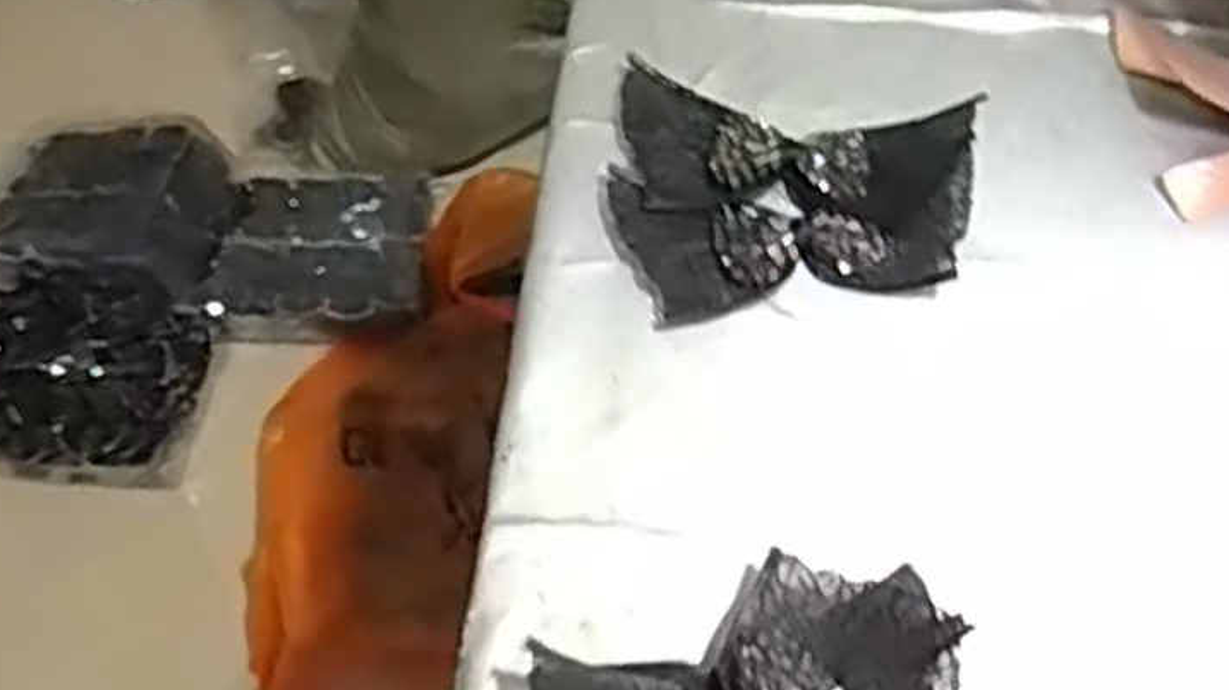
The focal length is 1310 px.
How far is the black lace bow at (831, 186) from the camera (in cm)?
75.1
